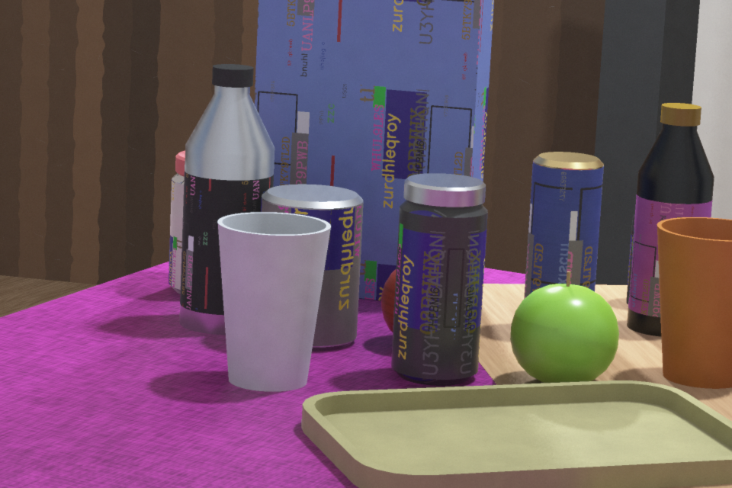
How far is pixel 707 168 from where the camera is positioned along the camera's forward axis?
1.759 meters

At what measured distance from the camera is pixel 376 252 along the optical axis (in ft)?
6.008

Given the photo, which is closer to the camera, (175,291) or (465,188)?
(465,188)

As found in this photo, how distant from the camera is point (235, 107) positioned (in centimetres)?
169.3

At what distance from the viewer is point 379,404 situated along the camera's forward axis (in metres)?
1.522

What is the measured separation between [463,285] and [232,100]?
0.236 m

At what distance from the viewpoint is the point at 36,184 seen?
5228 millimetres

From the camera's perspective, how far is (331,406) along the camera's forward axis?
4.952 feet

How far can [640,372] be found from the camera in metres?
1.664

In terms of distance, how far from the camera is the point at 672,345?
64.38 inches

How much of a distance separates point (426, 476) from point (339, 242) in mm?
343

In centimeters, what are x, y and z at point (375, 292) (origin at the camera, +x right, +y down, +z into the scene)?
(0.8, 3.8, 183.8)

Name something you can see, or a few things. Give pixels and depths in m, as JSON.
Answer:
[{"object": "can", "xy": [563, 220], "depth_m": 1.730}, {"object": "bottle", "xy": [219, 190], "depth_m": 1.689}]

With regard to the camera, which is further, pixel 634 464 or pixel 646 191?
pixel 646 191

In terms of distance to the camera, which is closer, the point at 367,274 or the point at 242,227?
the point at 242,227

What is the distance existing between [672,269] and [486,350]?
16.2 centimetres

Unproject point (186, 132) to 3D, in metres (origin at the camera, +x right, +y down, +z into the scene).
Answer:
(-0.396, -0.246, 5.132)

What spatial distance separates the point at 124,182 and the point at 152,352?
11.678 ft
